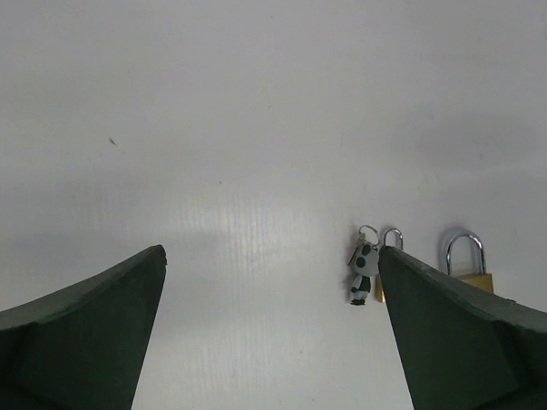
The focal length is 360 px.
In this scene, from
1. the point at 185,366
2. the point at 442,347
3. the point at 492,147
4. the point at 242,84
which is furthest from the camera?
the point at 492,147

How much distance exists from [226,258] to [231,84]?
14.9 cm

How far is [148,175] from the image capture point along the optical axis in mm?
281

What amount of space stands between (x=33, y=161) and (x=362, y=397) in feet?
1.125

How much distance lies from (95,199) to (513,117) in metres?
0.457

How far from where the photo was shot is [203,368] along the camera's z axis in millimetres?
284

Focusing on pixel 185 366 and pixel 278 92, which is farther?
pixel 278 92

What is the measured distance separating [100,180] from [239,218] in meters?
0.111

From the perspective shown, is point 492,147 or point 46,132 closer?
point 46,132

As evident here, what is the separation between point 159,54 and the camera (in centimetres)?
28.9

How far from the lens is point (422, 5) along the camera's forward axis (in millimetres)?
384

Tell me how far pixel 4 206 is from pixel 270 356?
0.765 feet

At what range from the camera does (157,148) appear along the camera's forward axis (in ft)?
0.932

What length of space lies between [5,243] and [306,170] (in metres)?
0.238

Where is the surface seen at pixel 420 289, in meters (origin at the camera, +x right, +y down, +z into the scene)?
(0.045, 0.026, 0.107)

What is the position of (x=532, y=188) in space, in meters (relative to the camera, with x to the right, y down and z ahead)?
(0.313, -0.020, 0.423)

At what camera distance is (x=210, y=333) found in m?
0.288

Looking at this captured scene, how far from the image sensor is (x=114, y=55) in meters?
0.278

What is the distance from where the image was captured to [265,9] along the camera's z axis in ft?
1.057

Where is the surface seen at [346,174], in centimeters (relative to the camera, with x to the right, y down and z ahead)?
(7.0, -2.9, 33.9)

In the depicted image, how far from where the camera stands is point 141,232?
27.6 cm

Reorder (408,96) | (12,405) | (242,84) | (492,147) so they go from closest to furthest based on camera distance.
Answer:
(12,405), (242,84), (408,96), (492,147)

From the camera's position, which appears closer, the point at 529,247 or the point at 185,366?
the point at 185,366
